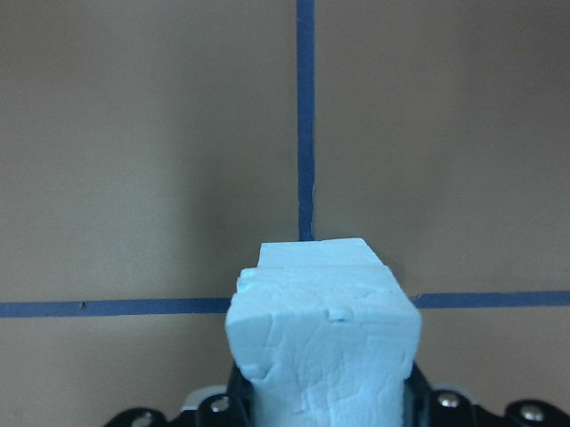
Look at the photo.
Q: distance between the surface at (438,124) and the held block near (322,338)?
15.4cm.
How far off is the surface at (192,246) from whoever took this picture?
25.0cm.
Need depth of the held block near (322,338) from the camera.
14.1cm.
Depth of the surface at (371,317) from the viewer?
13.7cm.
Estimate, in the real 3D scene, the distance from the surface at (166,138) to the surface at (371,317).
16.2cm.
